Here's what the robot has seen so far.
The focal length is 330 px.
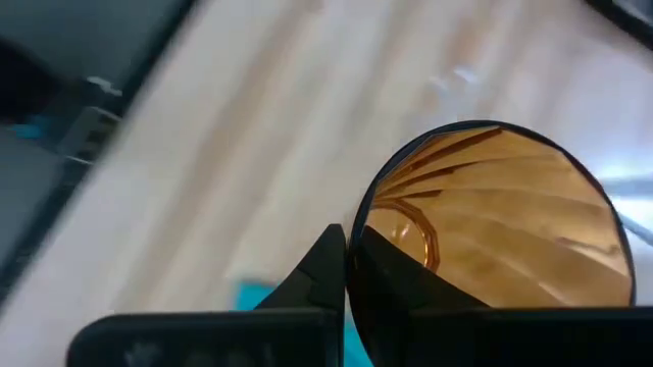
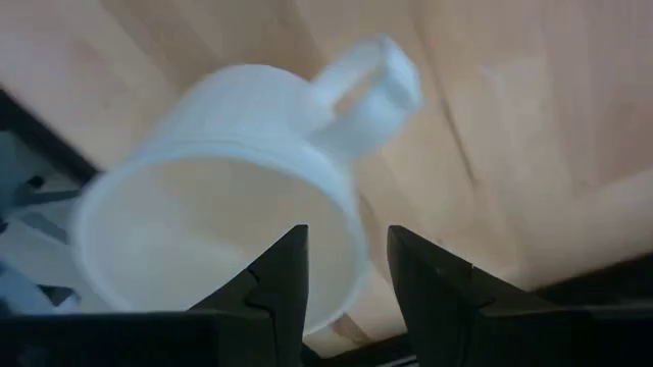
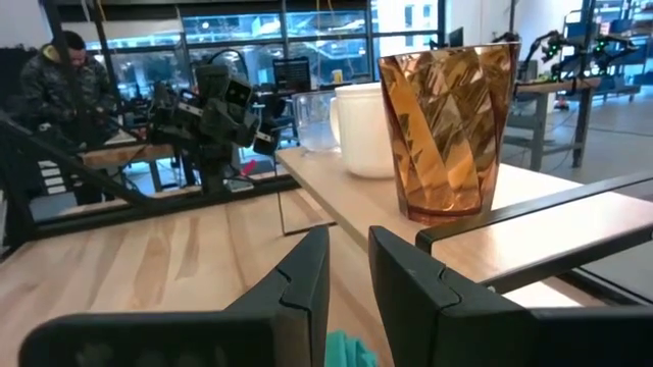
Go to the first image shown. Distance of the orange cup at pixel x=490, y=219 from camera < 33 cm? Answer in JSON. {"estimate": true}
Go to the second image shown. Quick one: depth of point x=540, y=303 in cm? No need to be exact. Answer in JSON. {"estimate_cm": 6}
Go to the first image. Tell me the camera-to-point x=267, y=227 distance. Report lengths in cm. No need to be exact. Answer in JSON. {"estimate_cm": 30}
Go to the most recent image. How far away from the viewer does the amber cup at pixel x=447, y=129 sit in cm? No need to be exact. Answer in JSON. {"estimate_cm": 20}
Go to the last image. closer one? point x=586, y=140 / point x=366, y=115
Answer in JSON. {"estimate": "point x=366, y=115"}
